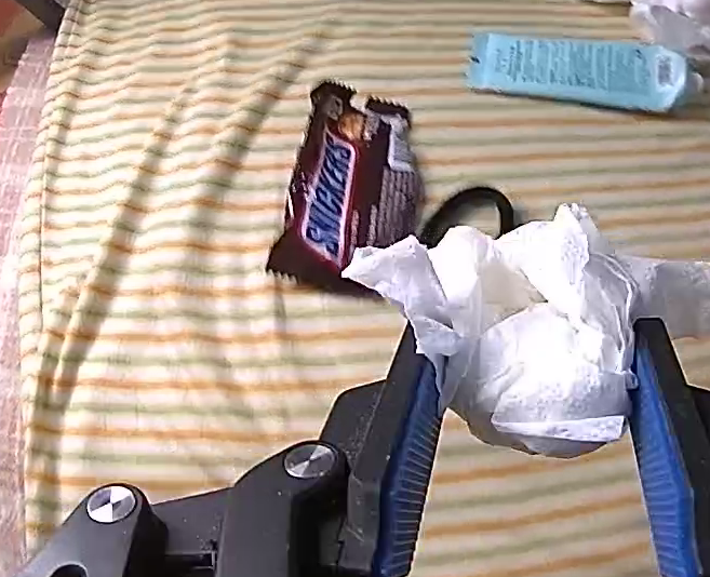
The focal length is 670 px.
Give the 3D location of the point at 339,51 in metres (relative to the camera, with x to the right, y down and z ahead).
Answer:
(-0.010, -0.110, 0.302)

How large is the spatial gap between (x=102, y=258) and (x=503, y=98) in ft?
0.613

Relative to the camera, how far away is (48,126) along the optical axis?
0.297 metres

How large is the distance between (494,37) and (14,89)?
256 mm

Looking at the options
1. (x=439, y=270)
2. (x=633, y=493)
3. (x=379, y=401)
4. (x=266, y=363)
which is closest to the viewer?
(x=379, y=401)

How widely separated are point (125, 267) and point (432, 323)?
18.3cm

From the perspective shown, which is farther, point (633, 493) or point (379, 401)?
point (633, 493)

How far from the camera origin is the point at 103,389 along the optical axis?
0.783ft

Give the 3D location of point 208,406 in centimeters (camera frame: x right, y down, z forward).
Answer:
(-5.4, 4.3, 23.5)

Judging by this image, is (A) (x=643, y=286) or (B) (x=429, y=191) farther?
(B) (x=429, y=191)

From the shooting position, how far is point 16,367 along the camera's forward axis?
0.244 metres

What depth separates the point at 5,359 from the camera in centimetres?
24.6

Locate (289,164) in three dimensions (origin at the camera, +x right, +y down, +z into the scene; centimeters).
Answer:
(-2.8, -5.1, 27.7)

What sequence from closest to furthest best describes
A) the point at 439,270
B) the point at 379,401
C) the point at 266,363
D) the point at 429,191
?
the point at 379,401 → the point at 439,270 → the point at 266,363 → the point at 429,191

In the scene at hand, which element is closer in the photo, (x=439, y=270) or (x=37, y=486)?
(x=439, y=270)

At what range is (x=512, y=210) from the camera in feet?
0.828

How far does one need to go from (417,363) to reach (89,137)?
0.244m

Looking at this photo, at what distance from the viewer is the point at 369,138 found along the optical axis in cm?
26.7

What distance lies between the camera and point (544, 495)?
21.2cm

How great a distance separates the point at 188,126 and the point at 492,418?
0.727ft

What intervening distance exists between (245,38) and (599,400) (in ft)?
0.878

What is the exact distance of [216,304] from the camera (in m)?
0.251

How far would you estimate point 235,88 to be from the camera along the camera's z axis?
0.296 meters
